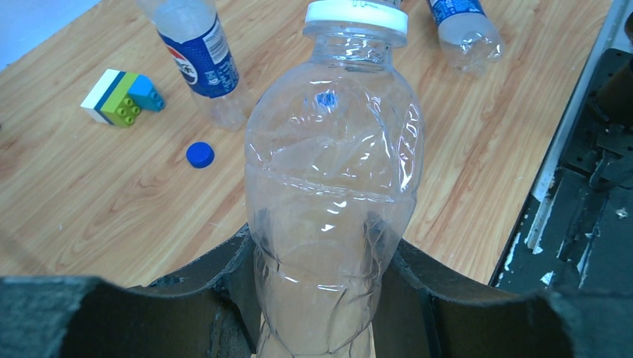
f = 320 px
(1) Using pixel coordinates with the origin at the top-left corner, does the bottle at <333, 145> have a smaller x value than the blue cap at <201, 156>?
Solution: No
(2) Suppose the bottle at <333, 145> gets towed away from the blue cap at <201, 156>. Which side of the bottle at <333, 145> is at the front, right or left?
Solution: Right
